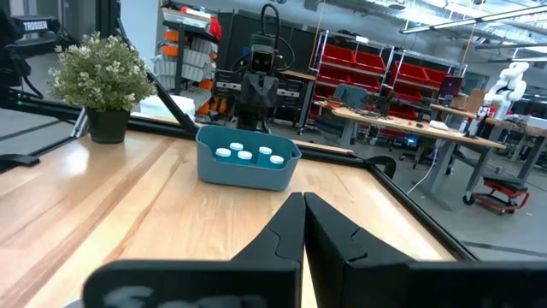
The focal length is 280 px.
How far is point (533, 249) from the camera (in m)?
2.412
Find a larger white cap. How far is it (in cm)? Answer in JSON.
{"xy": [236, 146], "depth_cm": 55.6}
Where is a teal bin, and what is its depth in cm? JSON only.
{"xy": [217, 172], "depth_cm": 50.7}
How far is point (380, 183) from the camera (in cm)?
70.9
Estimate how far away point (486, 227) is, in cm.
266.7
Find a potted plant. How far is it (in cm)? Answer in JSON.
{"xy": [99, 81], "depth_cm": 51.2}
